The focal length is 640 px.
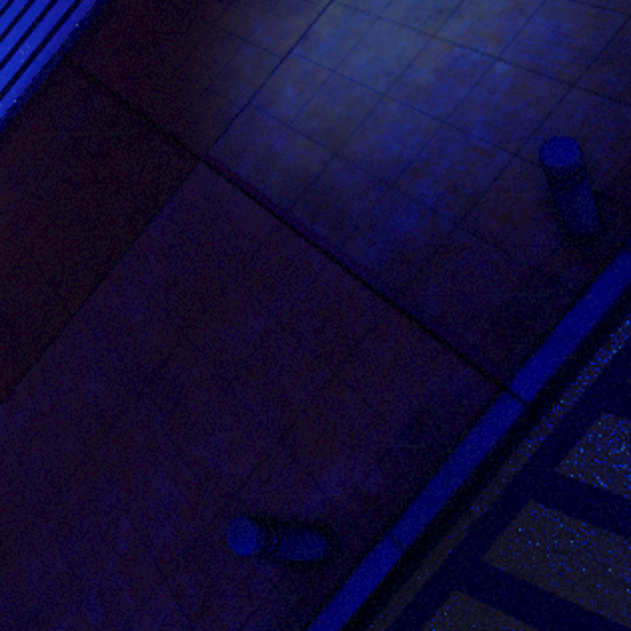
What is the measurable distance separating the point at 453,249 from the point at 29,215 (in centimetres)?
541

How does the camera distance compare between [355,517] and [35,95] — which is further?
[35,95]

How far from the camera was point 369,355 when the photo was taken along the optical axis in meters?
5.12

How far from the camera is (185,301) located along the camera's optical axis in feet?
20.0

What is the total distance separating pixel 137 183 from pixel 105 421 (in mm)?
2657

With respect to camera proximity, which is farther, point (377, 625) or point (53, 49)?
point (53, 49)

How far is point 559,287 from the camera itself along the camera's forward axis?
468 centimetres

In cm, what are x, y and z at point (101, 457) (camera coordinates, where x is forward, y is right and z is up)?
(592, -200, -127)

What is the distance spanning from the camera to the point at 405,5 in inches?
240

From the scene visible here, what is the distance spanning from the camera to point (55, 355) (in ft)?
21.7

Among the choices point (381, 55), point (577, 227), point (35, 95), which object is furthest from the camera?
point (35, 95)

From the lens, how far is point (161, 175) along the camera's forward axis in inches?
269

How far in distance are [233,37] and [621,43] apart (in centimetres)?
404

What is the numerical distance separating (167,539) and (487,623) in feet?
7.95

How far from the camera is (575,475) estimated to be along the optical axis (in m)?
4.50

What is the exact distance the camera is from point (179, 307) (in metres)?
6.10

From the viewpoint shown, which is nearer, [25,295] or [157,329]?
[157,329]

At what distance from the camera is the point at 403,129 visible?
222 inches

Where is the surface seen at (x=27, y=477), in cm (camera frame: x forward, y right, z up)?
(624, -285, -156)

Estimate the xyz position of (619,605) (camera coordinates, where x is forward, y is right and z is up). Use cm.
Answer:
(422, 169, -160)

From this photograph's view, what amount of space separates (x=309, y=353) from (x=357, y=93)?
255 cm

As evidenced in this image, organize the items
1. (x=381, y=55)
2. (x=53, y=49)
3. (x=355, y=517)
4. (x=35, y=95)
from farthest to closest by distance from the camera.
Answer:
(x=53, y=49) > (x=35, y=95) > (x=381, y=55) > (x=355, y=517)

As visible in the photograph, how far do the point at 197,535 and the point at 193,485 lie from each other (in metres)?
0.38
